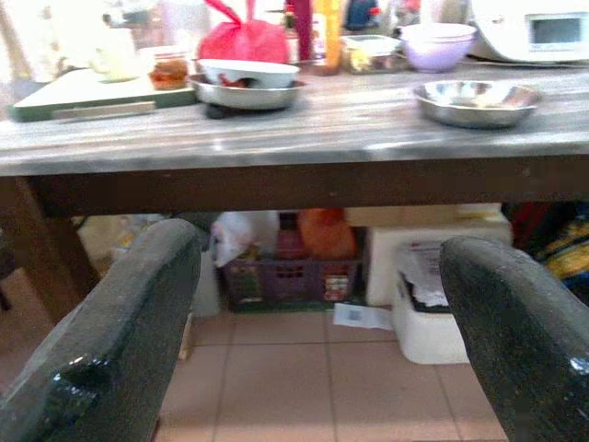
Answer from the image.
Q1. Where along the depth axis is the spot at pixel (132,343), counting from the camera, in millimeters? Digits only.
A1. 61

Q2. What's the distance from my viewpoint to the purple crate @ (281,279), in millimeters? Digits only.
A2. 1135

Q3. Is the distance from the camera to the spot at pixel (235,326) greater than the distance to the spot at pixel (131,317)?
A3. Yes.

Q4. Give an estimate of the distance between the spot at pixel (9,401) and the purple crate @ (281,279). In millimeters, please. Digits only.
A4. 1095

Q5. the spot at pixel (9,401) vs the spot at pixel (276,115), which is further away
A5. spot at pixel (276,115)

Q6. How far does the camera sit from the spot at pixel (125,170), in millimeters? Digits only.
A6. 436

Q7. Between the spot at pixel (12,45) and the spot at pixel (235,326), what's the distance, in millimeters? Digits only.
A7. 962

